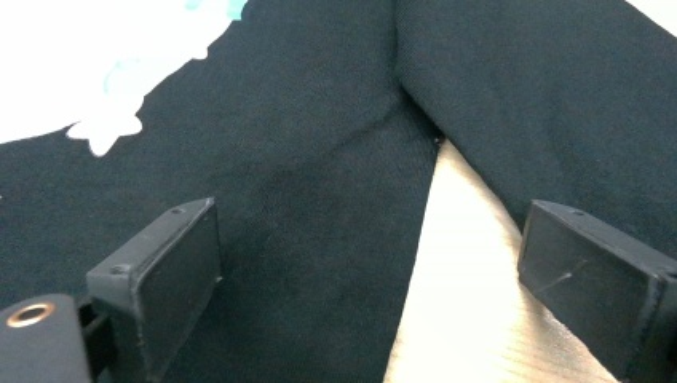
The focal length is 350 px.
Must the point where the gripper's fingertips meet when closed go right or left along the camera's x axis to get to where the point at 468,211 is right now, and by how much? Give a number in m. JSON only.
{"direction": "right", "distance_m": 0.028}

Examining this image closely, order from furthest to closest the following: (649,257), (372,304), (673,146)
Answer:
(673,146), (372,304), (649,257)

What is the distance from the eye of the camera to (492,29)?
142 millimetres

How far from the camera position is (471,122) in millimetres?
113

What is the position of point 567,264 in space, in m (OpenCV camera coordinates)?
(0.050, 0.016, 0.075)

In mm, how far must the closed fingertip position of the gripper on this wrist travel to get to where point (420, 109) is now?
41

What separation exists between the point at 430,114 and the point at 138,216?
92 mm

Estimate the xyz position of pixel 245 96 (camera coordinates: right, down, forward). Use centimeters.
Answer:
(-3.1, -3.2, 11.7)

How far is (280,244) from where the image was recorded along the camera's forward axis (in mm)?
91

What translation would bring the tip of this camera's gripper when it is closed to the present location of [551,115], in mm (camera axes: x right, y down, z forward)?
(63, -32, 4)

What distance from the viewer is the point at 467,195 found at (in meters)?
0.100

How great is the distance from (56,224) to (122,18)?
0.351 feet

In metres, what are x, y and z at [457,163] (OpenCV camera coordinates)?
(0.037, -0.009, 0.107)

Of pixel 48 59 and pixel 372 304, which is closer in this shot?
pixel 372 304

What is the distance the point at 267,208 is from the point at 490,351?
0.073 metres

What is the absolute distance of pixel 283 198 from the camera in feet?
0.314

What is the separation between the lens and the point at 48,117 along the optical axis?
0.412 ft

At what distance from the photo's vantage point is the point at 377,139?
0.353 feet

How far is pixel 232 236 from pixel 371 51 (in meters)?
0.089

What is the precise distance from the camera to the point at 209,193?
0.315 ft

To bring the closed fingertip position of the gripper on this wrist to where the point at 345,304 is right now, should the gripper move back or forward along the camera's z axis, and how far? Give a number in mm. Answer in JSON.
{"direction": "back", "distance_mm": 27}

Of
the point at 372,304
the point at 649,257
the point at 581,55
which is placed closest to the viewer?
the point at 649,257

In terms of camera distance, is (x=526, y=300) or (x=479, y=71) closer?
(x=526, y=300)

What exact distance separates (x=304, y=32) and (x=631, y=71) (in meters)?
0.123

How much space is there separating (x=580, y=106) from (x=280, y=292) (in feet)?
0.381

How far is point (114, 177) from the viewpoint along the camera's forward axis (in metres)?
0.097

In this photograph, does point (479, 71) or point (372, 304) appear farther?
point (479, 71)
